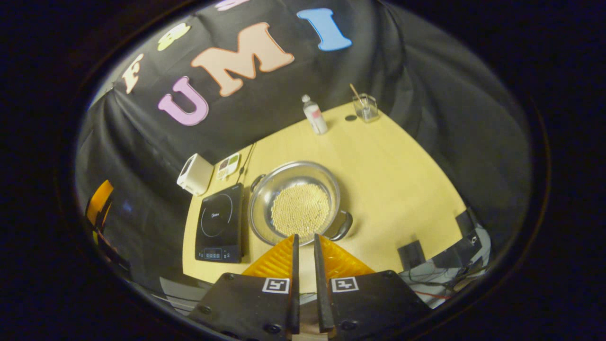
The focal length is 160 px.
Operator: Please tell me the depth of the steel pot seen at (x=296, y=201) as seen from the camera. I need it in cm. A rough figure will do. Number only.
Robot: 46
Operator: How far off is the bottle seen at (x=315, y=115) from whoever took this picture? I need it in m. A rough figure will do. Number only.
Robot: 0.55
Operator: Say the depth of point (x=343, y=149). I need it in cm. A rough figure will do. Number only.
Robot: 53
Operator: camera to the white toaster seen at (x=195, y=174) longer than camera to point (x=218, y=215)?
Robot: Yes
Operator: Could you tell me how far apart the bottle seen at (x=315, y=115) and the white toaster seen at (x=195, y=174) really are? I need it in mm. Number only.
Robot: 702
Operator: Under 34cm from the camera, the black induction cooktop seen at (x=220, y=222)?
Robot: No
